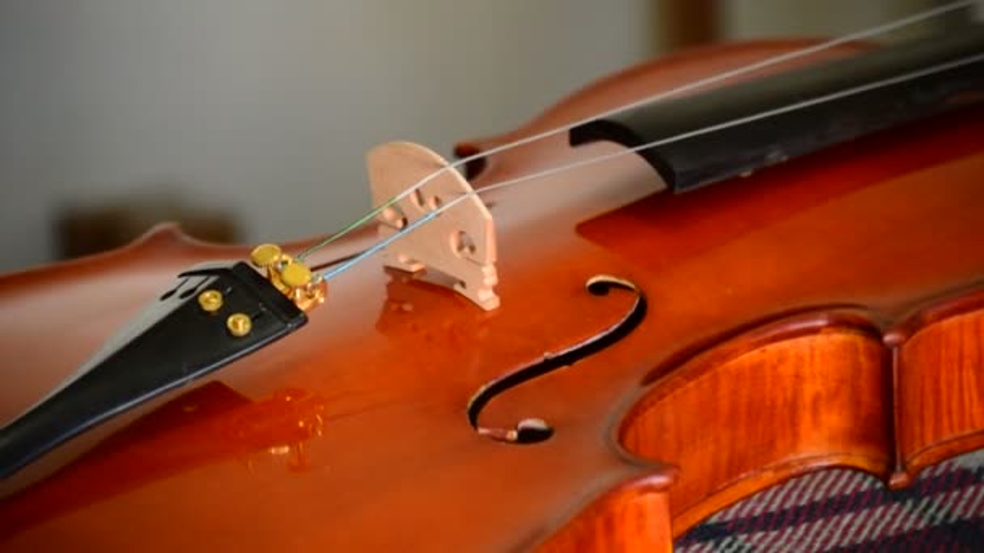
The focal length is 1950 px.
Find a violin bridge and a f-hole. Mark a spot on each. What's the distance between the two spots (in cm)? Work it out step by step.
Violin bridge: pixel (441, 233), depth: about 44.0 cm
F-hole: pixel (555, 363), depth: about 41.8 cm
Difference across the image: about 3.8 cm
Depth difference = 44.0 - 41.8 = 2.2 cm
Straight-line distance = sqrt(difference across the image^2 + depth difference^2) = sqrt(3.8^2 + 2.2^2) = 4.4 cm
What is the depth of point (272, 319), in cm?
39.9
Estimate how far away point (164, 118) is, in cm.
57.6
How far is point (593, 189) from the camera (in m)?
0.495
